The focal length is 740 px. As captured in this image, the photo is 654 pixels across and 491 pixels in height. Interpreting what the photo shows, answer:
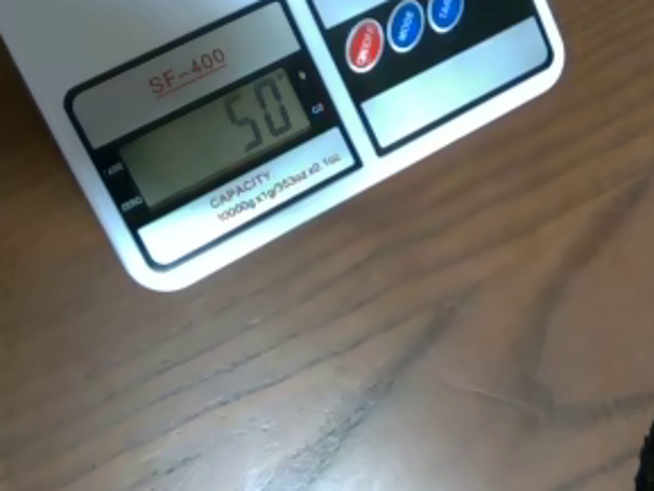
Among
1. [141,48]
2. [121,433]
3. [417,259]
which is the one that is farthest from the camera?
[417,259]

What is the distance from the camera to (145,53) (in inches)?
7.62

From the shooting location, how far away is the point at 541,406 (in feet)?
0.813

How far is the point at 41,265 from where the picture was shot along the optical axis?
0.687ft

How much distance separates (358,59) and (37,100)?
0.090 metres

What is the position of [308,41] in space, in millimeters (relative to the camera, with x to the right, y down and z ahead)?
(-5, -58, 206)

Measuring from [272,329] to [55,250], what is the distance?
68 millimetres

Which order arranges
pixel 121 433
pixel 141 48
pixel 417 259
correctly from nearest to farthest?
pixel 141 48 → pixel 121 433 → pixel 417 259

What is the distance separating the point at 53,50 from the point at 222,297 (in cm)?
8.5

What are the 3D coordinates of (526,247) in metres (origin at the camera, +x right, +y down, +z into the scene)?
(0.066, 0.000, 0.246)

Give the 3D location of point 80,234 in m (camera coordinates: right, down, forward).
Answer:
(-0.072, -0.003, 0.212)

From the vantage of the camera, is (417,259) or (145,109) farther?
(417,259)

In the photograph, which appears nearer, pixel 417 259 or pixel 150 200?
pixel 150 200

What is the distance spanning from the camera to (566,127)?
0.249 meters

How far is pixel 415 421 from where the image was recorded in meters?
0.237

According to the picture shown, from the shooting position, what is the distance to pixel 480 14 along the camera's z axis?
0.221 m

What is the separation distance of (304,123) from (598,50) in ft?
0.372

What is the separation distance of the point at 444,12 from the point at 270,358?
117 millimetres

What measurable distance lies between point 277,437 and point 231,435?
14 mm

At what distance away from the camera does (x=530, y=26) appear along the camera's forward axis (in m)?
0.226

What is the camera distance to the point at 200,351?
0.221 meters

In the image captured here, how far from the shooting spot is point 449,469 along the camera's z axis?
0.240 m
